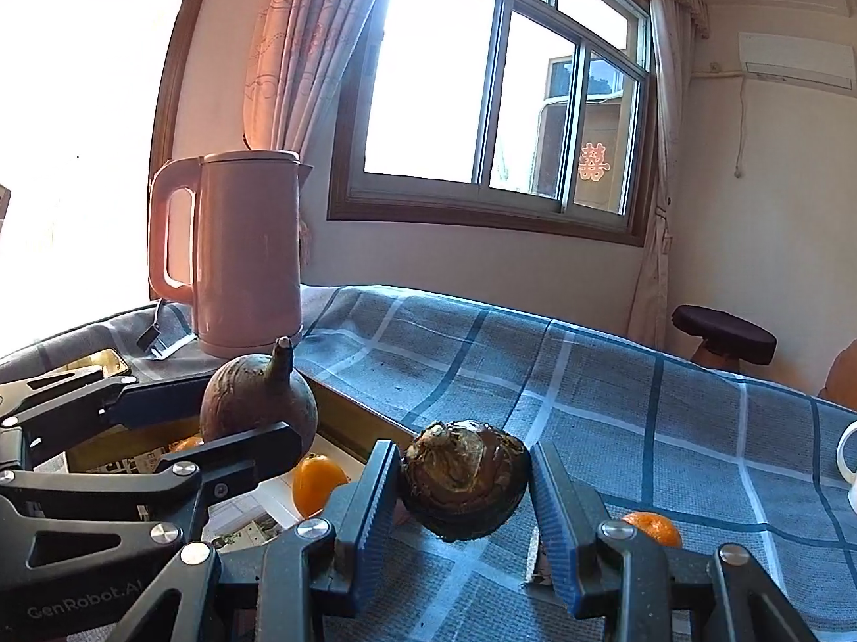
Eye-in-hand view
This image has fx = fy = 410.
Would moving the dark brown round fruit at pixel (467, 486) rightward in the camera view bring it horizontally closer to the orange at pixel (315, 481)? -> No
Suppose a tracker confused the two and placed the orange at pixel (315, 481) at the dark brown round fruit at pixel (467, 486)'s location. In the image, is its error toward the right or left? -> Right
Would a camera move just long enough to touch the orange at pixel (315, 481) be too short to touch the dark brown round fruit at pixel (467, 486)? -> No
